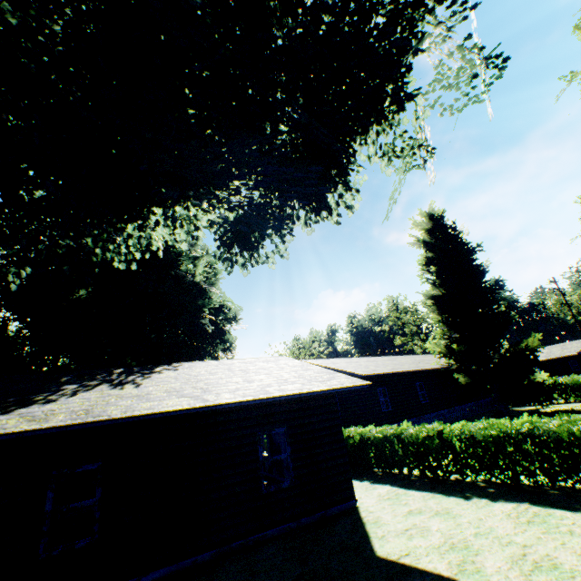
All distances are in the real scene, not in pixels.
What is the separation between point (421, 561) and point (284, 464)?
8.74 metres

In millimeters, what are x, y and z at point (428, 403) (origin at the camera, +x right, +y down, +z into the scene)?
(11311, 9295, 23891)

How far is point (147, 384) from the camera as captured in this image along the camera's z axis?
31.2 ft

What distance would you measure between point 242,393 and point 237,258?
4.94 meters

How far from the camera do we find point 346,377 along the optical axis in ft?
34.9

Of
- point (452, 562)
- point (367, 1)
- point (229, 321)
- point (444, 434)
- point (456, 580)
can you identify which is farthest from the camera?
point (229, 321)

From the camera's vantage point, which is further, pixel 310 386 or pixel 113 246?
pixel 113 246

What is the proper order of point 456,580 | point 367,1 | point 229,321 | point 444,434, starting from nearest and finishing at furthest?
1. point 456,580
2. point 367,1
3. point 444,434
4. point 229,321

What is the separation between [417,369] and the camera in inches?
896

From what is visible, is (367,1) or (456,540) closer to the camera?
(456,540)

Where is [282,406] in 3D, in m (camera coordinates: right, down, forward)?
(-0.25, 3.81, 9.56)

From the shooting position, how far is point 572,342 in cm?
5112

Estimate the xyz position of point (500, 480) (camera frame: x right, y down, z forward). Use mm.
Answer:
(6421, 5810, 8875)

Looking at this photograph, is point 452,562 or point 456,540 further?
point 456,540

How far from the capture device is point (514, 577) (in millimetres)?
4957

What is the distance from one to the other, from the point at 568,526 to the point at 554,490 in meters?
2.46

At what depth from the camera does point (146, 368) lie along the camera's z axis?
12.3 m

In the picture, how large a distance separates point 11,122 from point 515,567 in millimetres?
16525

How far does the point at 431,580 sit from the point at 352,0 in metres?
13.7

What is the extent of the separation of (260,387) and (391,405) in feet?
51.4

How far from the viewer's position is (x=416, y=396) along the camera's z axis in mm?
23359

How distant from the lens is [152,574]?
6.64 m

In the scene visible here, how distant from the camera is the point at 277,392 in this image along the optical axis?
856 centimetres
